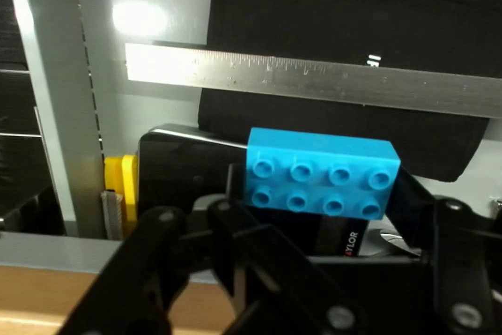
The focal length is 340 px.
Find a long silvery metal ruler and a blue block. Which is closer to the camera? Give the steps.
Long silvery metal ruler: pixel (326, 81), depth ~ 22.5 cm
Blue block: pixel (318, 174), depth ~ 14.7 cm
Comparison: 14.7 < 22.5
Closer: blue block
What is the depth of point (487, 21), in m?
0.212
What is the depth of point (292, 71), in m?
0.225
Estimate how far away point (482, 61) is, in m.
0.219
